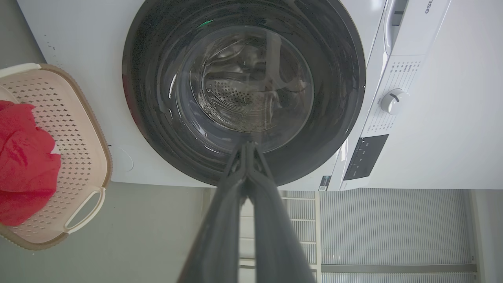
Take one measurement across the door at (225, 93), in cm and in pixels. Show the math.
Real size ≈ 48.3 cm
Endpoints: (124, 93), (363, 93)
Size in pixels = 363 − 124 = 239 px
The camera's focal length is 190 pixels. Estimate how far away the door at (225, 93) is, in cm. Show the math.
Distance = focal length × real size / size in pixels = 190 × 48.3 / 239 = 38.4 cm
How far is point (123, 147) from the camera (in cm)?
53.8
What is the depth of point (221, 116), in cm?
52.5
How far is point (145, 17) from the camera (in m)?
0.322
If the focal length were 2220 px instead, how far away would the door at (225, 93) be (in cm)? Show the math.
Distance = focal length × real size / size in pixels = 2220 × 48.3 / 239 = 448.6 cm
